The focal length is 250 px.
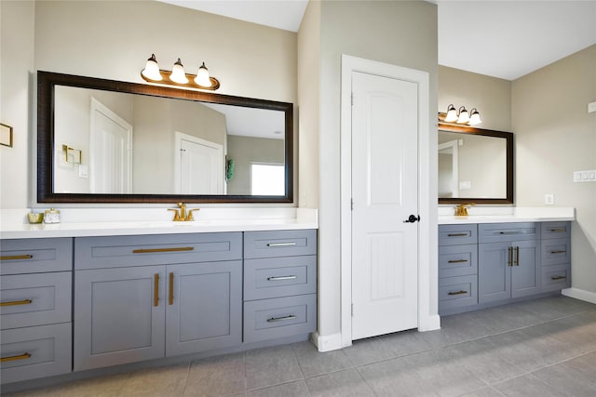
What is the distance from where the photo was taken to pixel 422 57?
2.05 meters

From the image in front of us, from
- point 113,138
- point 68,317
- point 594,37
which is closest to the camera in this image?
point 68,317

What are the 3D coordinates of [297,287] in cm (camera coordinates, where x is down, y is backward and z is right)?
(63, -180, 0)

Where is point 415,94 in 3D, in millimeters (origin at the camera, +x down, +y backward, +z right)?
(-829, -2023, 936)

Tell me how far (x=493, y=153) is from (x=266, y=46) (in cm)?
301

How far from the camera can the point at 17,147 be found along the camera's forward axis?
5.44 ft

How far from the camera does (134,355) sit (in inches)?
58.8

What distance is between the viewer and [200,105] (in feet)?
7.08

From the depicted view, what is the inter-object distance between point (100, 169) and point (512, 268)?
12.4ft

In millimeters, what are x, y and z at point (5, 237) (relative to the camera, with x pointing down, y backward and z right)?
(195, -1271, -1461)

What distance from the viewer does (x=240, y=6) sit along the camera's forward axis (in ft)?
6.83

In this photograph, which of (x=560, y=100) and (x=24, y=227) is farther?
(x=560, y=100)

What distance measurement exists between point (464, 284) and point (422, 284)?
2.05 feet

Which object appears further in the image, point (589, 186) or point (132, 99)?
point (589, 186)

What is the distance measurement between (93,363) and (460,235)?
283 cm

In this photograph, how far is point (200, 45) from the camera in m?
2.16

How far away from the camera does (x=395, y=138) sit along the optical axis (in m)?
1.96

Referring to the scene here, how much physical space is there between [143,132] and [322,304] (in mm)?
1888

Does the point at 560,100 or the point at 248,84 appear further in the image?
the point at 560,100

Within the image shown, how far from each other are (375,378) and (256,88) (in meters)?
2.34

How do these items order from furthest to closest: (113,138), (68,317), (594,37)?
(594,37)
(113,138)
(68,317)

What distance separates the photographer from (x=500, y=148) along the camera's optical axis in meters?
3.27

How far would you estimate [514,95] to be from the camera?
3.33 metres
